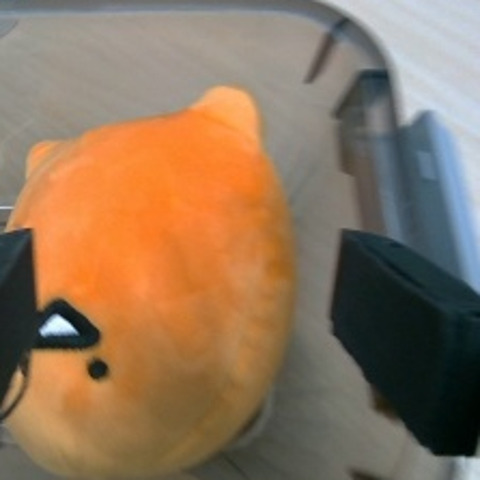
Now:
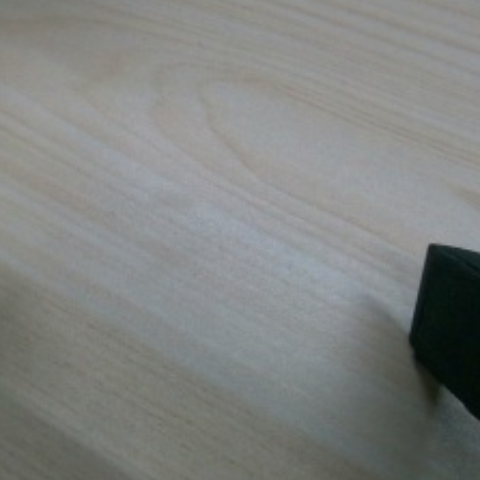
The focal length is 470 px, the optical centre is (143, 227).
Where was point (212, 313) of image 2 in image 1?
out of view
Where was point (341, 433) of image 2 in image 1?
out of view
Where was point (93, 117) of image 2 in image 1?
out of view
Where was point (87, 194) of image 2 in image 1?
out of view
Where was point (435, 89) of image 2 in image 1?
out of view
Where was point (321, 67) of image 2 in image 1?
out of view
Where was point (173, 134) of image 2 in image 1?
out of view
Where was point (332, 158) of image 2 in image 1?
out of view
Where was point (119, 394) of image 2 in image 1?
out of view
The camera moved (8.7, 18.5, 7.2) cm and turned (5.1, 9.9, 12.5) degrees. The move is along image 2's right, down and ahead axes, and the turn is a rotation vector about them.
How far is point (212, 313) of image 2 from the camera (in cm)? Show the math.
Match in image 1: out of view, so can't triangulate
Depth by eye ≈ 9.9 cm
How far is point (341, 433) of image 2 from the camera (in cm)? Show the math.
Match in image 1: out of view, so can't triangulate
Depth by eye ≈ 8.8 cm
